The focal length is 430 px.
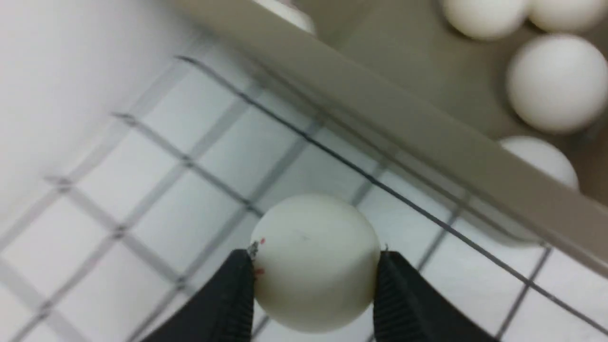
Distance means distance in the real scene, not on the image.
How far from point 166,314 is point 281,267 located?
0.098 meters

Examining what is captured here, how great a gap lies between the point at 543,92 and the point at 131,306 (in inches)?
7.97

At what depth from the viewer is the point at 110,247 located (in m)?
0.197

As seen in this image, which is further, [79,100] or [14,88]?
[79,100]

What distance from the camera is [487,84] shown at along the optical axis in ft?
0.716

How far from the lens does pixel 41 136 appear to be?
200 millimetres

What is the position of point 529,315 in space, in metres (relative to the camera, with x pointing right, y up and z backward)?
(0.091, -0.057, -0.176)

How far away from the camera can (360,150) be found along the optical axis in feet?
0.694

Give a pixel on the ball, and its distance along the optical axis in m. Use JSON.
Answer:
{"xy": [315, 265], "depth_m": 0.109}

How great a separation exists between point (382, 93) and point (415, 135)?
14 mm

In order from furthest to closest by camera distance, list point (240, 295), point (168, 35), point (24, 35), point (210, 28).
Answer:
point (168, 35), point (24, 35), point (210, 28), point (240, 295)

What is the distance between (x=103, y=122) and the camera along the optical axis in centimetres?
22.3

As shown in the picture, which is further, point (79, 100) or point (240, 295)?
point (79, 100)

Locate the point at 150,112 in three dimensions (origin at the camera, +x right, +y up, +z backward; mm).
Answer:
(-82, 34, -226)

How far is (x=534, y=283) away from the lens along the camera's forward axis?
18.1cm

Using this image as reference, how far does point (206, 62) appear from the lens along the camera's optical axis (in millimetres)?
238

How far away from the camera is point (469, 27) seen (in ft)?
0.713

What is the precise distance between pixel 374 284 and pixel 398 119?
0.044 meters
